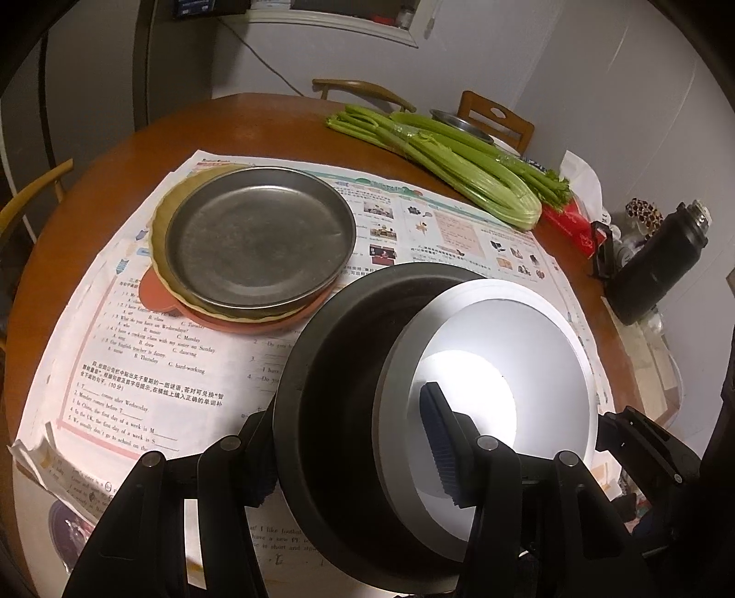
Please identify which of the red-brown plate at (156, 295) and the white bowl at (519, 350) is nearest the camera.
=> The white bowl
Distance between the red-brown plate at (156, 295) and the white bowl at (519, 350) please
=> Around 22 centimeters
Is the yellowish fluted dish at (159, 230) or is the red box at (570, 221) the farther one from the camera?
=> The red box
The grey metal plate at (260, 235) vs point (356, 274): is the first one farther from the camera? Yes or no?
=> No
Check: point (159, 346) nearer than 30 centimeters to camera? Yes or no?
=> Yes
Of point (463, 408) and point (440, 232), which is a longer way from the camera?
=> Point (440, 232)
